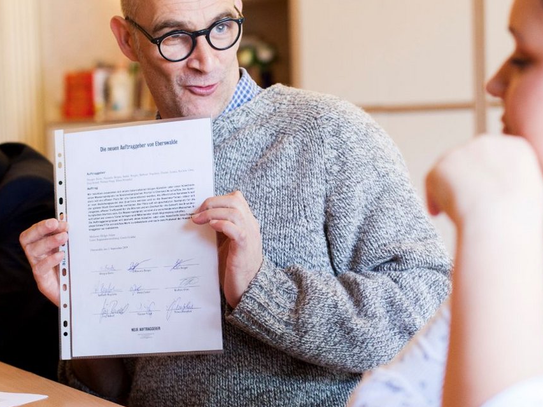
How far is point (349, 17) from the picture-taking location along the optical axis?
391 centimetres

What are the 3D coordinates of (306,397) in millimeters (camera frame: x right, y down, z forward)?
(55, 308, 1526)

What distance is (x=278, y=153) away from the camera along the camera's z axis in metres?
1.58

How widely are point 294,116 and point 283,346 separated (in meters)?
0.42

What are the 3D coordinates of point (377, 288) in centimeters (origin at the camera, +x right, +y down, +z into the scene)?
(15, 12, 142)

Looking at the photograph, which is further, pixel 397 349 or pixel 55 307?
pixel 55 307

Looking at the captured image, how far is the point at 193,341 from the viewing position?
4.49 feet

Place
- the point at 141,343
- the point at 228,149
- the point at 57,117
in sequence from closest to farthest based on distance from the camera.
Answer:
the point at 141,343 < the point at 228,149 < the point at 57,117

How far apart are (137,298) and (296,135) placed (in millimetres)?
406

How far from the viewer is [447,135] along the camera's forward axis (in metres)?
3.70

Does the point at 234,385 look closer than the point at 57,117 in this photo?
Yes

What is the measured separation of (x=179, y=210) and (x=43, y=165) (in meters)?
0.85

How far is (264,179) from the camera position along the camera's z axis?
1.58 metres

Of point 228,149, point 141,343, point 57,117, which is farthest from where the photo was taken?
point 57,117

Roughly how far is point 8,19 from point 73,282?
4.91 m

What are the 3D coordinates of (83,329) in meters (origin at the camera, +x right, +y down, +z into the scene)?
(-0.28, 0.19, 1.39)

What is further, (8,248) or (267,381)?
(8,248)

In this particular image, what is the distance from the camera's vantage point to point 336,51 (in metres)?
3.95

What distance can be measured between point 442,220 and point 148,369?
2.18m

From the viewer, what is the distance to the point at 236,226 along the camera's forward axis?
4.34ft

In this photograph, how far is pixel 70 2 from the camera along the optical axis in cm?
579

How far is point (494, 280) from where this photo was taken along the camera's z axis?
29.1 inches

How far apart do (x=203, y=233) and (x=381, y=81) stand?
2.61 metres
